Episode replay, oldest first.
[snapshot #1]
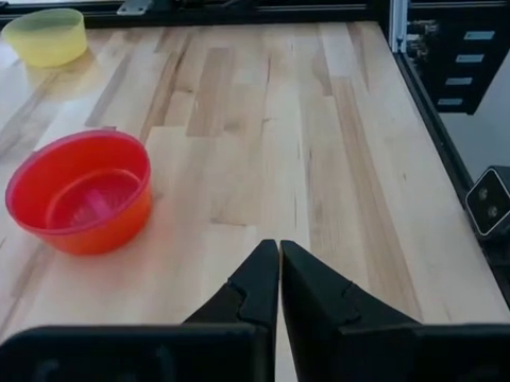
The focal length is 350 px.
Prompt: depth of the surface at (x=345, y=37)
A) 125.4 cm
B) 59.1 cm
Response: B)

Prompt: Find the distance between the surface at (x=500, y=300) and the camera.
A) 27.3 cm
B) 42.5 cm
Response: A)

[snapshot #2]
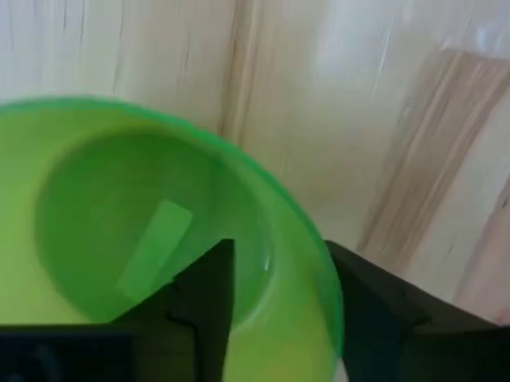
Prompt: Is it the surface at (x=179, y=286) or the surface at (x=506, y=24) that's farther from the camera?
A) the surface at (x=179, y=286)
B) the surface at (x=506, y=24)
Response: B)

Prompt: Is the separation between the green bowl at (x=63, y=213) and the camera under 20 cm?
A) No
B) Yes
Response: B)

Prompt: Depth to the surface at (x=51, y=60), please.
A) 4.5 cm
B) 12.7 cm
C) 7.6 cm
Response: B)

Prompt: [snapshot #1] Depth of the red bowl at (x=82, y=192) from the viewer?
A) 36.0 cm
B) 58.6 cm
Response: A)

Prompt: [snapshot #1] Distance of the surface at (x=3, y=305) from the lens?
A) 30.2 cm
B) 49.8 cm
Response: A)

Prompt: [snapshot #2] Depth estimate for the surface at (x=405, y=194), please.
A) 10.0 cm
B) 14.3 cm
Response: B)

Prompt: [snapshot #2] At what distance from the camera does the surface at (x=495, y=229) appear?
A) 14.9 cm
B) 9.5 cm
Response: A)

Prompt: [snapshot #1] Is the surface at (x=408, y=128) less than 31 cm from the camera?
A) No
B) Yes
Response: A)

